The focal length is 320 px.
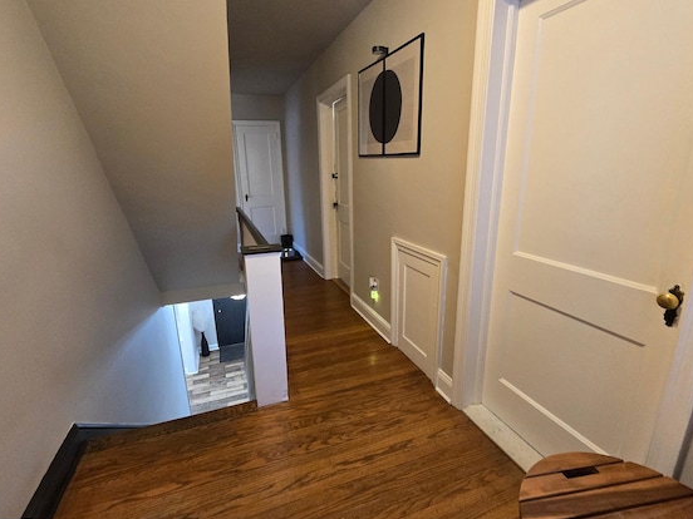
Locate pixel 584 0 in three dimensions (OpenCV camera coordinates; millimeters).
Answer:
(809, -887, 1103)

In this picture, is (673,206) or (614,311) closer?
(673,206)

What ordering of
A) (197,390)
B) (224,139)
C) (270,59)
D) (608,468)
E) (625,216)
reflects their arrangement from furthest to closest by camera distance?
(197,390) → (270,59) → (224,139) → (625,216) → (608,468)

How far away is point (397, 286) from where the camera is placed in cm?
233

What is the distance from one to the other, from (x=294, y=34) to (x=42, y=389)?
292 cm

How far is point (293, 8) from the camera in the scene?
7.28 ft

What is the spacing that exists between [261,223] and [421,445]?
4.41 meters

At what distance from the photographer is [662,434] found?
982 mm

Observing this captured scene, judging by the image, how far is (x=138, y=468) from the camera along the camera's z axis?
1.47 m

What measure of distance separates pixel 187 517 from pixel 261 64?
3.78 meters

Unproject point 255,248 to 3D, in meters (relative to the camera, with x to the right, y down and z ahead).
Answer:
(-0.48, -0.06, 1.67)

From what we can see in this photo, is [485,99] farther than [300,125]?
No

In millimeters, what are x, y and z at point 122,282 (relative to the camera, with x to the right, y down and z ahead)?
(-1653, 168, 2332)

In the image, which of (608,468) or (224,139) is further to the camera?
(224,139)

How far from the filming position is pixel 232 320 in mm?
6008

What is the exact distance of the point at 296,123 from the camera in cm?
434

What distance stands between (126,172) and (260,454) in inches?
78.8

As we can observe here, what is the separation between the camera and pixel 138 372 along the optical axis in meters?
2.56

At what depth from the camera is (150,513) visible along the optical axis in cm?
128

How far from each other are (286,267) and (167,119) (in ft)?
9.14

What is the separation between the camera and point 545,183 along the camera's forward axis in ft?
4.36

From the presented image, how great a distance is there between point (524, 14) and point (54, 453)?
2.66 metres

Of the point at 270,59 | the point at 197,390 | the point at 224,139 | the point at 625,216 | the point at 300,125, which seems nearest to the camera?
the point at 625,216
